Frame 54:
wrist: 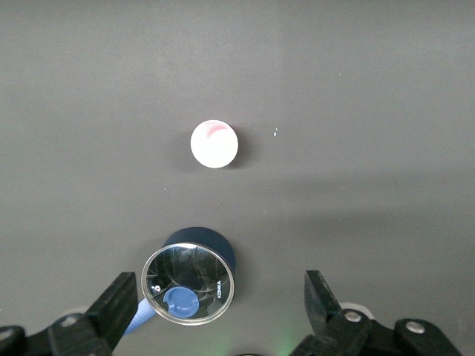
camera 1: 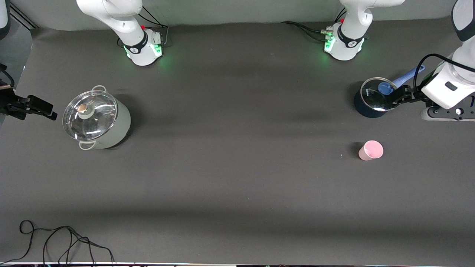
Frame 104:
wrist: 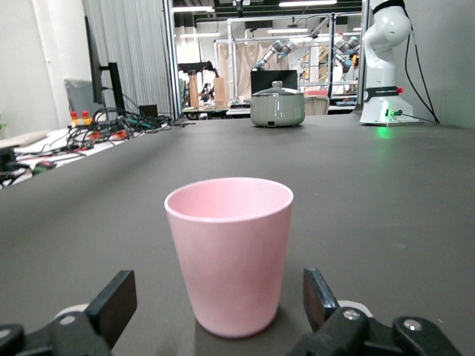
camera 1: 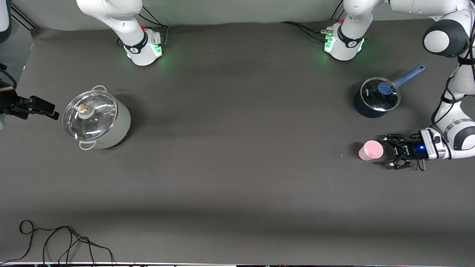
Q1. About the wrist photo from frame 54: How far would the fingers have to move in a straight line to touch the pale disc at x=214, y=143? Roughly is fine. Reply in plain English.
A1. The separation between the fingertips and the pale disc at x=214, y=143 measures 34 centimetres.

